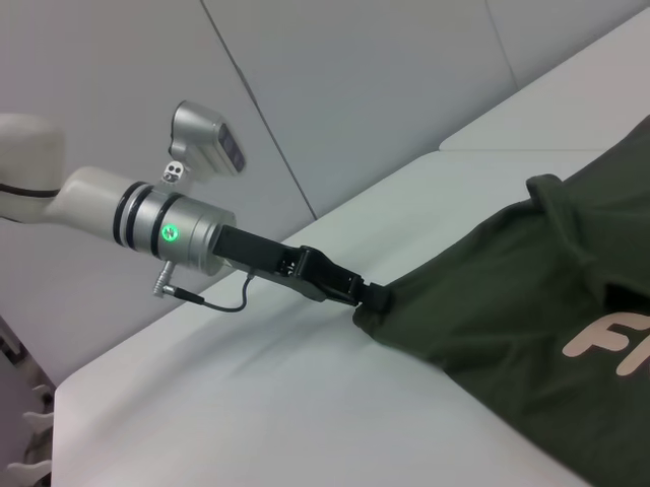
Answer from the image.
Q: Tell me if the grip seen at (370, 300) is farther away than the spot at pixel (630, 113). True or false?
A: false
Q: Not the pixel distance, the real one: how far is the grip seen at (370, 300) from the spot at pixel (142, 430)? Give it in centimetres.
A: 24.1 centimetres
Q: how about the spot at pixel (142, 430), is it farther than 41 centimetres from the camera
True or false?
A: true
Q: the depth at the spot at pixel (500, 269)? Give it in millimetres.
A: 487 millimetres
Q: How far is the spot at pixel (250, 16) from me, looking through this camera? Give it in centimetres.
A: 79.5 centimetres
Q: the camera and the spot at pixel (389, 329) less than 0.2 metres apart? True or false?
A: false
